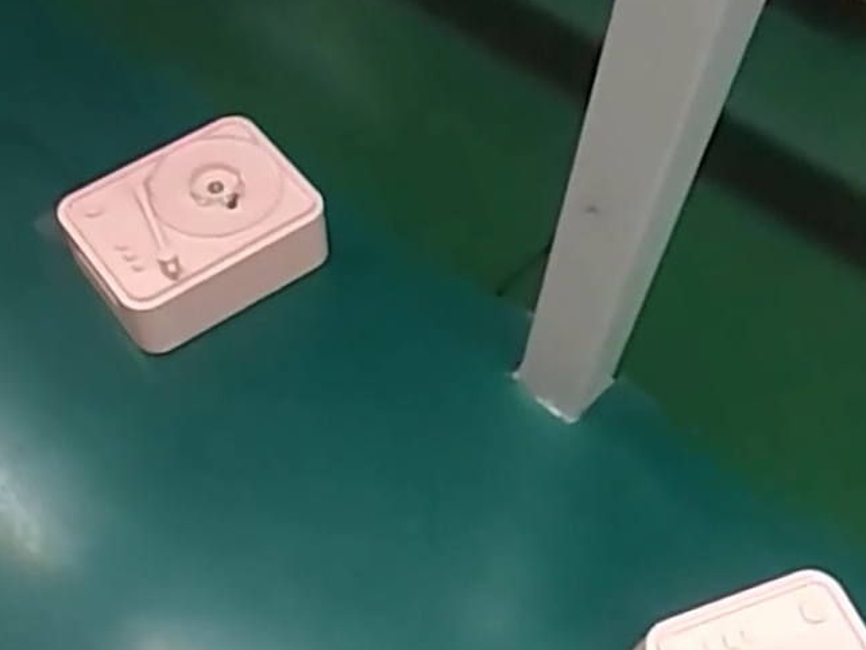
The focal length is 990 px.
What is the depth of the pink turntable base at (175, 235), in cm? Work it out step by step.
Opposite edges: (94, 289), (301, 172)
Physical span ≈ 13.2 cm
Span in the image = √((301 − 94)² + (289 − 172)²) = 238 px
Distance = focal length × physical span / span in the image = 990 × 13.2 / 238 = 54.9 cm
